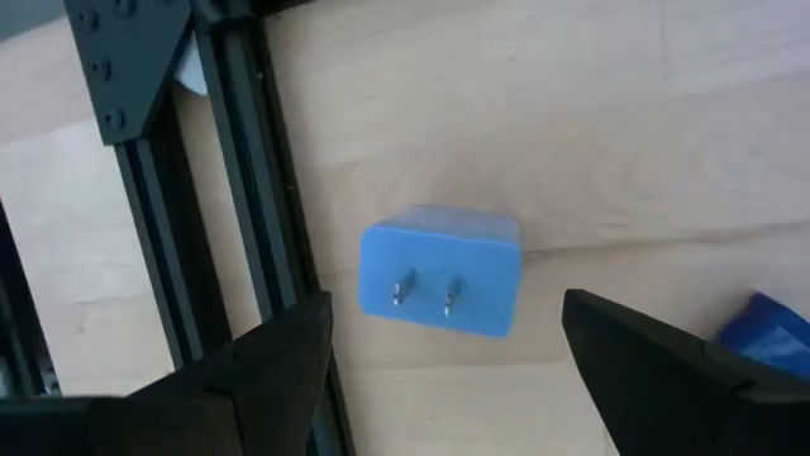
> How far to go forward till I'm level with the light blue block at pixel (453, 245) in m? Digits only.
0.006
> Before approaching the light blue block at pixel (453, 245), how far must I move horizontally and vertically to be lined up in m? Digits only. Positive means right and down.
[+0.002, -0.015]
